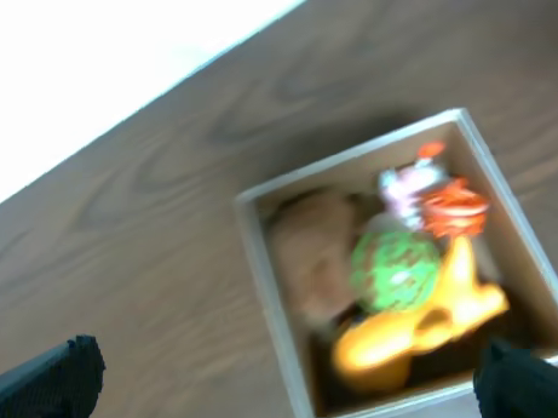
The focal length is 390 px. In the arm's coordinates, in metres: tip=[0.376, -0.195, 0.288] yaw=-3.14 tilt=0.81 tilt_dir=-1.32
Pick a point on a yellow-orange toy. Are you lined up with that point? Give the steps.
Yellow-orange toy: at (423, 330)
Going straight down, the gripper lands at: (351, 352)
Offset right in the picture ≈ 0.054 m
Offset up in the picture ≈ 0.016 m
Picture right, in the arm's axes = (cos(yaw), sin(yaw)) = (cos(-3.14), sin(-3.14)) = (-1.000, -0.002)
Picture up, in the arm's axes = (-sin(yaw), cos(yaw)) = (0.002, -1.000)
Move = offset right * picture right + offset up * picture up = 0.054 * (-1.000, -0.002) + 0.016 * (0.002, -1.000) = (-0.054, -0.016) m
Goal = tip + move = (0.376, -0.195) + (-0.054, -0.016) = (0.322, -0.211) m
Length of the move = sqrt((-0.054)^2 + (-0.016)^2) = 0.056 m
Lined up (within 0.02 m)? 0.056 >= 0.02, so no
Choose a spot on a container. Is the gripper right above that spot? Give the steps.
Container: at (351, 154)
Going straight down, the gripper lands at: (351, 352)
Offset right in the picture ≈ 0.009 m
Offset up in the picture ≈ 0.152 m
Picture right, in the arm's axes = (cos(yaw), sin(yaw)) = (cos(-3.14), sin(-3.14)) = (-1.000, -0.002)
Picture up, in the arm's axes = (-sin(yaw), cos(yaw)) = (0.002, -1.000)
Move = offset right * picture right + offset up * picture up = 0.009 * (-1.000, -0.002) + 0.152 * (0.002, -1.000) = (-0.009, -0.152) m
Goal = tip + move = (0.376, -0.195) + (-0.009, -0.152) = (0.367, -0.347) m
Length of the move = sqrt((-0.009)^2 + (-0.152)^2) = 0.152 m
Lined up (within 0.02 m)? 0.152 >= 0.02, so no
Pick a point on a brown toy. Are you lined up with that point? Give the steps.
Brown toy: at (308, 247)
Going straight down, the gripper lands at: (351, 352)
Offset right in the picture ≈ -0.029 m
Offset up in the picture ≈ 0.079 m
Picture right, in the arm's axes = (cos(yaw), sin(yaw)) = (cos(-3.14), sin(-3.14)) = (-1.000, -0.002)
Picture up, in the arm's axes = (-sin(yaw), cos(yaw)) = (0.002, -1.000)
Move = offset right * picture right + offset up * picture up = -0.029 * (-1.000, -0.002) + 0.079 * (0.002, -1.000) = (0.029, -0.079) m
Goal = tip + move = (0.376, -0.195) + (0.029, -0.079) = (0.405, -0.274) m
Length of the move = sqrt(0.029^2 + (-0.079)^2) = 0.084 m
Lined up (within 0.02 m)? 0.084 >= 0.02, so no
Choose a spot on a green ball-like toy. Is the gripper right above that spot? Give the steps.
Green ball-like toy: at (397, 269)
Going straight down, the gripper lands at: (351, 352)
Offset right in the picture ≈ 0.037 m
Offset up in the picture ≈ 0.055 m
Picture right, in the arm's axes = (cos(yaw), sin(yaw)) = (cos(-3.14), sin(-3.14)) = (-1.000, -0.002)
Picture up, in the arm's axes = (-sin(yaw), cos(yaw)) = (0.002, -1.000)
Move = offset right * picture right + offset up * picture up = 0.037 * (-1.000, -0.002) + 0.055 * (0.002, -1.000) = (-0.037, -0.055) m
Goal = tip + move = (0.376, -0.195) + (-0.037, -0.055) = (0.339, -0.250) m
Length of the move = sqrt((-0.037)^2 + (-0.055)^2) = 0.066 m
Lined up (within 0.02 m)? 0.066 >= 0.02, so no
